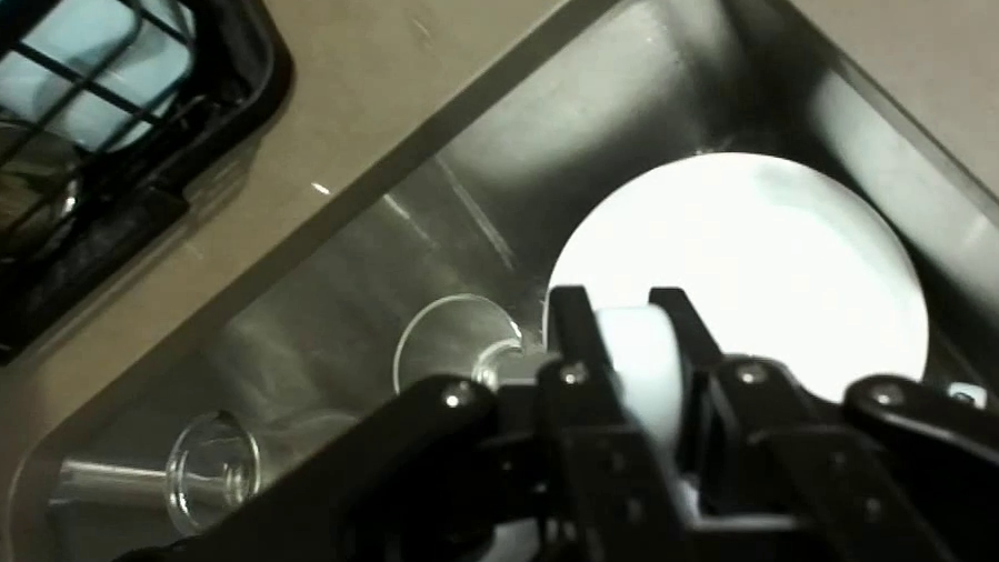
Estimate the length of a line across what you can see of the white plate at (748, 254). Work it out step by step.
Physical size ≈ 14.9 cm
Edges: (606, 199), (928, 327)
Size in the image = sqrt((928 - 606)^2 + (327 - 199)^2) = 347 px
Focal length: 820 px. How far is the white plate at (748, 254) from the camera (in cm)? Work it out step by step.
Depth = focal length * physical size / size in the image = 820 * 14.9 / 347 = 35.2 cm
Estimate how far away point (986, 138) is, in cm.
22.8
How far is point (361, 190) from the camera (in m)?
0.340
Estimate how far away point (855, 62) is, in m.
0.252
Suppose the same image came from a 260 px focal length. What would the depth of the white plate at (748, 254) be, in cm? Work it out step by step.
Depth = focal length * physical size / size in the image = 260 * 14.9 / 347 = 11.2 cm
